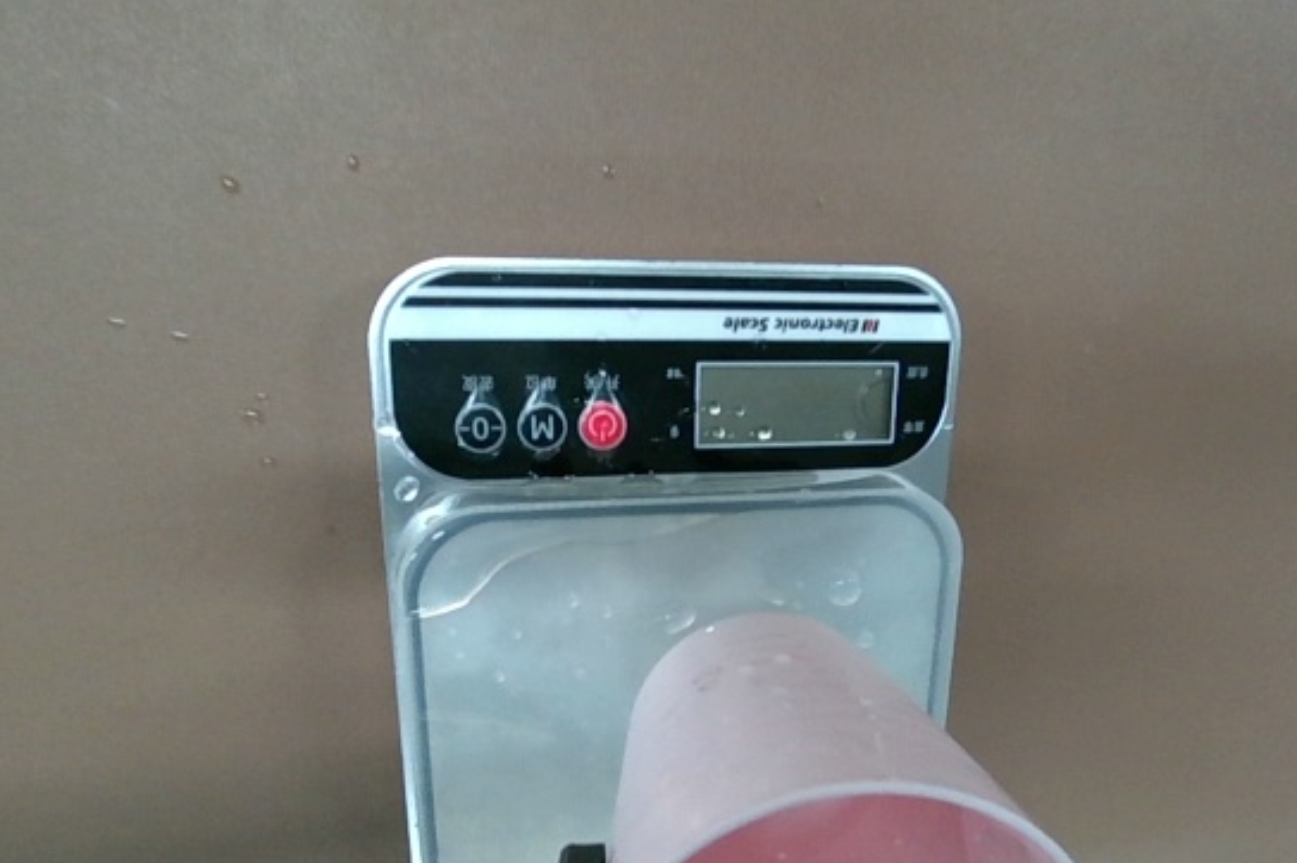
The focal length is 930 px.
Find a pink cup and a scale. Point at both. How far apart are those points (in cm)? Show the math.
Pink cup: pixel (823, 835), depth ≈ 21.0 cm
Scale: pixel (633, 454), depth ≈ 22.8 cm
Offset in the image plane ≈ 9.9 cm
Depth offset = 22.8 − 21.0 = 1.8 cm
Straight-line distance = √(offset in the image plane² + depth offset²) = √(9.9² + 1.8²) = 10.1 cm
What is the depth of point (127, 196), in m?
0.206
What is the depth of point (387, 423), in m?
0.216
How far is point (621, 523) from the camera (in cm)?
22.6
